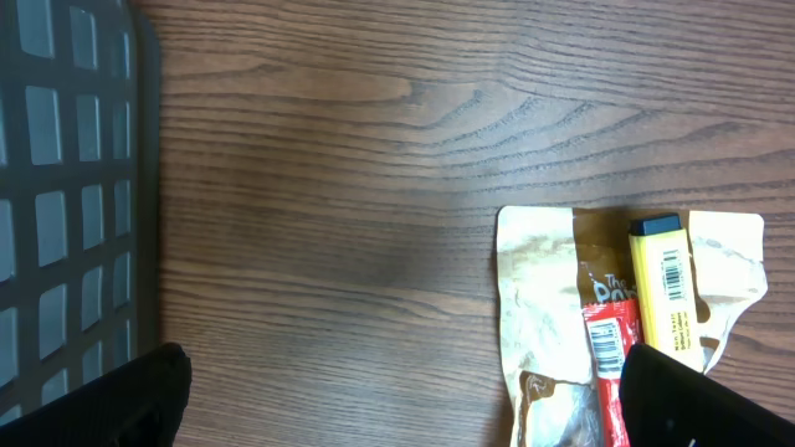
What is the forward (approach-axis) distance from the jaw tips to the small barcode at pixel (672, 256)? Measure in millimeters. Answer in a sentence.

The along-axis distance from the fingertips to the small barcode at pixel (672, 256) works out to 104 millimeters.

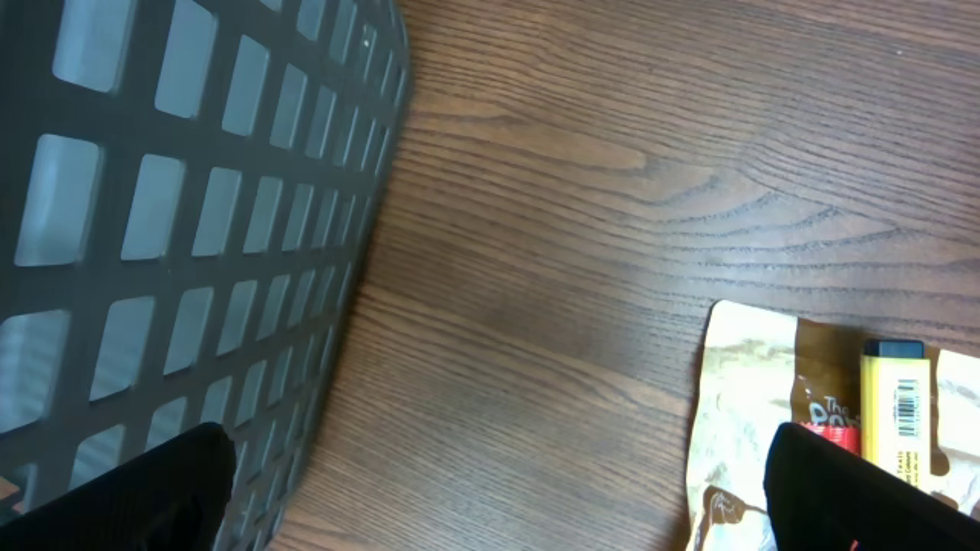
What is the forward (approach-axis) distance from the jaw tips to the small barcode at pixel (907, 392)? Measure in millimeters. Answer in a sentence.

The along-axis distance from the fingertips to the small barcode at pixel (907, 392) works out to 105 millimeters.

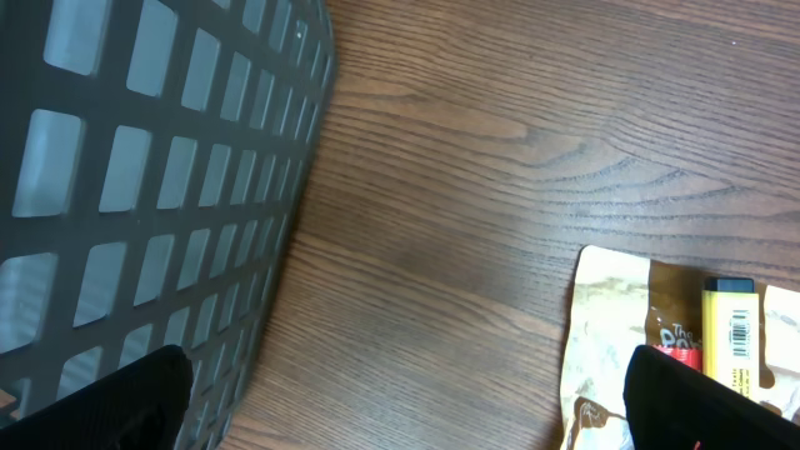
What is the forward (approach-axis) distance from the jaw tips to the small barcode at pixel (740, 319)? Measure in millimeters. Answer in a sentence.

The along-axis distance from the fingertips to the small barcode at pixel (740, 319) works out to 106 millimeters.

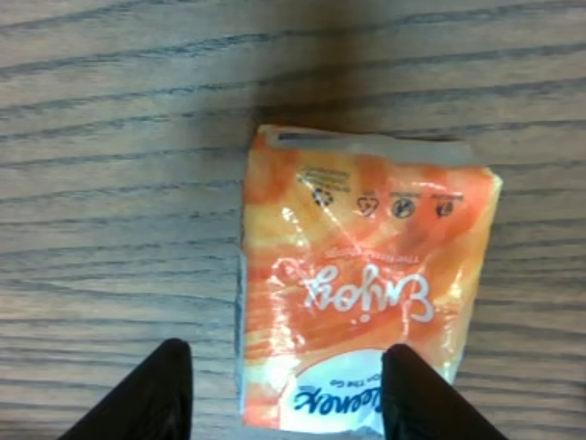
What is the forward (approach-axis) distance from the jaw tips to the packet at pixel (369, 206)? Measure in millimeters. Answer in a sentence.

The along-axis distance from the fingertips to the packet at pixel (369, 206) works out to 21 millimeters.

